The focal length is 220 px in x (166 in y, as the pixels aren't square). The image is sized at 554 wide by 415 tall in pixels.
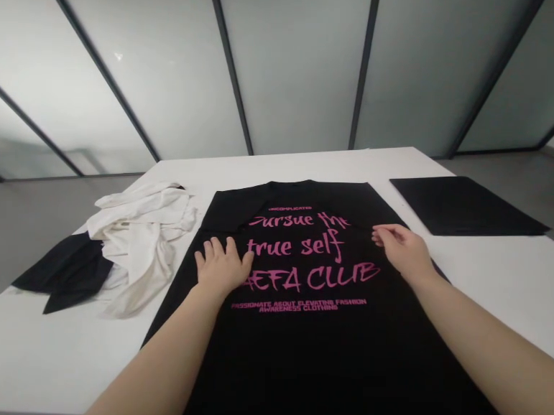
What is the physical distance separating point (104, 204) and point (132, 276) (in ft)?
1.249

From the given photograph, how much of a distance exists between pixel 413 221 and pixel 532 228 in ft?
0.880

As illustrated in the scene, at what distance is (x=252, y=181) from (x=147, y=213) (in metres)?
0.367

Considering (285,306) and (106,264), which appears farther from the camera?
(106,264)

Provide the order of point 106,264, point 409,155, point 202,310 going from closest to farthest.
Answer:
point 202,310 < point 106,264 < point 409,155

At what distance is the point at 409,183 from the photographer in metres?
0.756

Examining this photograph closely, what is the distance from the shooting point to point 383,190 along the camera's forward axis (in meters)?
0.723

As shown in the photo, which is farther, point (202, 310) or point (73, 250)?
point (73, 250)

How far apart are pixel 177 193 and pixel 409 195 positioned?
2.476 ft

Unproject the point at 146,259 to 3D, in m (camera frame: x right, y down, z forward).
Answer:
(-0.298, 0.153, 0.526)

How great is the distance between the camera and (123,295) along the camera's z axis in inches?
17.64

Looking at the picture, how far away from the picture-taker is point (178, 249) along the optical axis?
0.579 m

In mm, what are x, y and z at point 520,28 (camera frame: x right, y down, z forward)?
(1676, -1636, 1383)

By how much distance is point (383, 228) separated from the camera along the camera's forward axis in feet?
1.600

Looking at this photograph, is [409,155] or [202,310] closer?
[202,310]

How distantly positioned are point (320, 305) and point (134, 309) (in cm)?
35.2

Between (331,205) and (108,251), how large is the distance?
613 mm

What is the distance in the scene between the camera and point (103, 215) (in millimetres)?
644

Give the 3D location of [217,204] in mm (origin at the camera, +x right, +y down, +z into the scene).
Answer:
(-189, -16, 713)

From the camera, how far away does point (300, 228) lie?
0.602m

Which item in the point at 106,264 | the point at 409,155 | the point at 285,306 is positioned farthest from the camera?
the point at 409,155

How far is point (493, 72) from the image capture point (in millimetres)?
1682

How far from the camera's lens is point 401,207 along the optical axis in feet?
2.135
